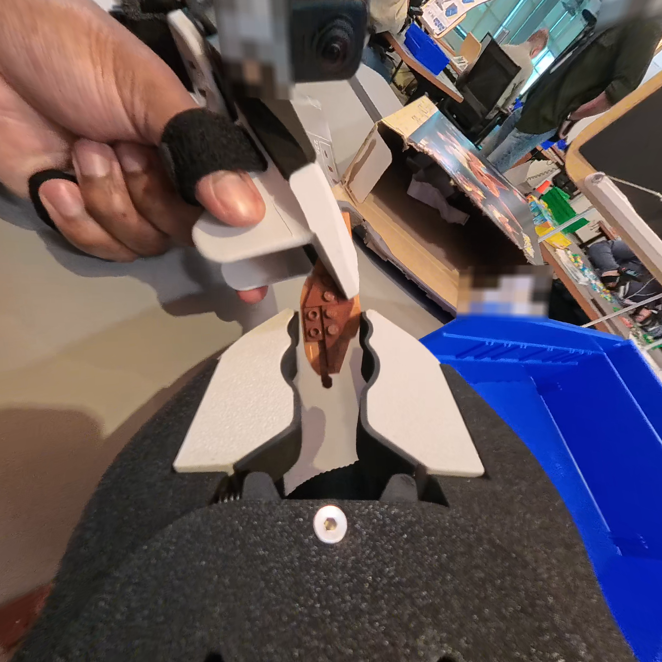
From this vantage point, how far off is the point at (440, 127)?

405 mm

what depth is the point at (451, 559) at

46 mm

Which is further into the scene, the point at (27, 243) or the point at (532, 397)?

the point at (532, 397)

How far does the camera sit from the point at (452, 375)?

90 mm

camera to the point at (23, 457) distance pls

111 mm

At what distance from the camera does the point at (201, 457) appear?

64 mm

